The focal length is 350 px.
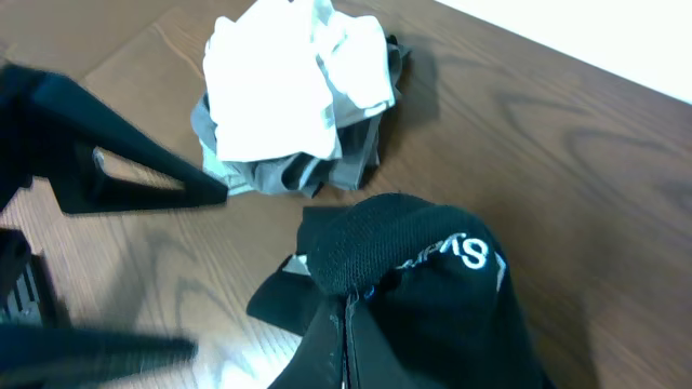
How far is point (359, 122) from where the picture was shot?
1.399 ft

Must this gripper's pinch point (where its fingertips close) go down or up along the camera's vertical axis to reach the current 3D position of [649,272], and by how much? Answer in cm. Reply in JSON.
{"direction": "down", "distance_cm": 4.0}

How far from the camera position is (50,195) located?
61.3cm

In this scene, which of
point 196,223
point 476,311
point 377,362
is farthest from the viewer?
point 196,223

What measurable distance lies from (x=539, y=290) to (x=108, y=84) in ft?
2.73

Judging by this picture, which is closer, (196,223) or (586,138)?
(586,138)

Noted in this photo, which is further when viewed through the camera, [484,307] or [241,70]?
[241,70]

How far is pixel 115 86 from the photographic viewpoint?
703 millimetres

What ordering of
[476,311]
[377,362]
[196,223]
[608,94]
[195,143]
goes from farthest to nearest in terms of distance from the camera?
[195,143]
[196,223]
[608,94]
[476,311]
[377,362]

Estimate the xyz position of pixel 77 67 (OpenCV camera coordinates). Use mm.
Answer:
(-575, -272, 752)

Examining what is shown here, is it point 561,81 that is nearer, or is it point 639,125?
point 639,125

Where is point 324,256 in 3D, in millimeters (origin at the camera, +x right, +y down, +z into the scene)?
(-5, 17, 93)

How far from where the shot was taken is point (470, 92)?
46.4cm

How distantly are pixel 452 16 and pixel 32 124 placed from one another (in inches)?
21.51

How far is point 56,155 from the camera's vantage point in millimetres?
139

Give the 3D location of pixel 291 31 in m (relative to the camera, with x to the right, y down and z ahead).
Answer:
(-0.058, -0.182, 0.394)

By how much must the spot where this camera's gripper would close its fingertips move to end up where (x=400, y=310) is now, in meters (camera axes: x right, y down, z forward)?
(0.016, -0.002, 0.002)

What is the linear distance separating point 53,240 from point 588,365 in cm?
73.6

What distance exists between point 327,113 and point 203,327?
0.974 ft

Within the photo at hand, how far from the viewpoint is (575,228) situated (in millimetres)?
359

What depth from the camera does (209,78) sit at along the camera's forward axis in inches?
17.25

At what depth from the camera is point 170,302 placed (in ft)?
1.49

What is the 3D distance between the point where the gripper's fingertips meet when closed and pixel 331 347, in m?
0.03

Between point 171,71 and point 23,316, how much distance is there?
46.0cm

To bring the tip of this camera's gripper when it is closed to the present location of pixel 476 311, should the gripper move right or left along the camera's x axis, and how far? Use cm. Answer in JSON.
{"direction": "right", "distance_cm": 3.8}

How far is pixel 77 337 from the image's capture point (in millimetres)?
93

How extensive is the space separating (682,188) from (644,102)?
10.9 cm
